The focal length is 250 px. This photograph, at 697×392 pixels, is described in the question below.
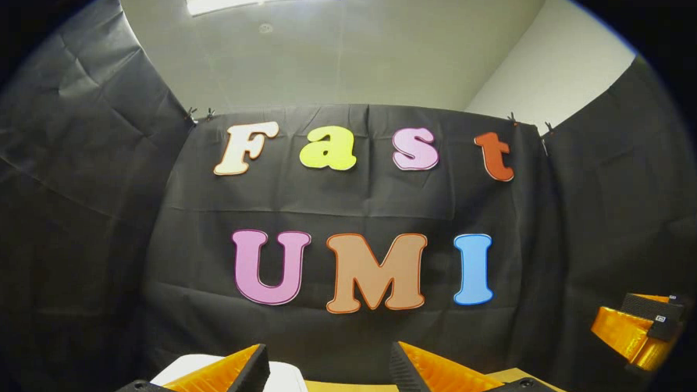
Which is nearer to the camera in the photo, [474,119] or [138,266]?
[138,266]

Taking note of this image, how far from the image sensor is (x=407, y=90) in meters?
2.374

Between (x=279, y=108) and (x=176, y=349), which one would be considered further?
(x=279, y=108)

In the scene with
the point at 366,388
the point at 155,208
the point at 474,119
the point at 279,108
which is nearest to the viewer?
the point at 366,388

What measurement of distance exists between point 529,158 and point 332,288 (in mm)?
1040

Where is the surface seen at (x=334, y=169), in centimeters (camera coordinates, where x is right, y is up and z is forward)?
(-5.2, 11.4, 93.3)

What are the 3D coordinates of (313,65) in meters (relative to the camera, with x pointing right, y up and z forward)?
(-0.311, 1.466, 2.088)

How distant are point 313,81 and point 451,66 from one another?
139.1cm

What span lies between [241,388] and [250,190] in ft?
2.930

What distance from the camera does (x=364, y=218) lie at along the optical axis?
2.711 ft

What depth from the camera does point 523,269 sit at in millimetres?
704

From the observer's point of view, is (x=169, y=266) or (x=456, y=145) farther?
(x=456, y=145)

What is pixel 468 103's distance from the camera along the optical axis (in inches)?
95.37

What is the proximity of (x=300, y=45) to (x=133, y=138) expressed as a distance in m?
1.852

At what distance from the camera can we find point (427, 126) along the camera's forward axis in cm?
102.8

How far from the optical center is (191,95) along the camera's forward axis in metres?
2.234

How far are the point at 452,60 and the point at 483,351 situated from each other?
254.0 cm

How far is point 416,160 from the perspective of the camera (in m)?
0.924

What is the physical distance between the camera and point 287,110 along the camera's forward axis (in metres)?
1.149

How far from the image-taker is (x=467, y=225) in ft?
2.637

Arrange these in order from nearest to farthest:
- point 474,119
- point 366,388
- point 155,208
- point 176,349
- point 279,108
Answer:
point 366,388, point 176,349, point 155,208, point 474,119, point 279,108

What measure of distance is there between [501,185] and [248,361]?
1.032 metres

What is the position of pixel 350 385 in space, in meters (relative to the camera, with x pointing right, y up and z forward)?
(0.017, -0.688, 0.576)
